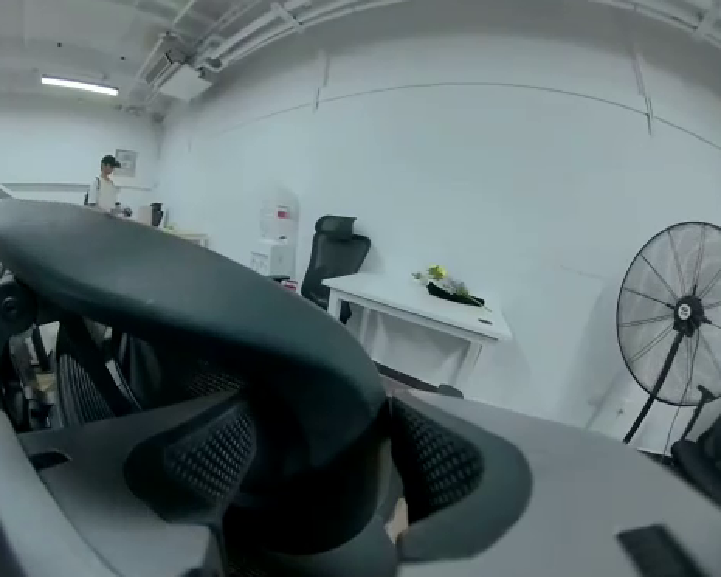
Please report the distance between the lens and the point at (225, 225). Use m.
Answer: Approx. 2.625 m.
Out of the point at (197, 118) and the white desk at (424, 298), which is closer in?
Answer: The white desk at (424, 298).
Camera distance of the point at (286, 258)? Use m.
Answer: Approx. 2.120 m.
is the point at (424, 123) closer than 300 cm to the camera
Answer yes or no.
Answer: Yes.
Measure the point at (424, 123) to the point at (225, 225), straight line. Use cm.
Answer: Approx. 250.3 cm.
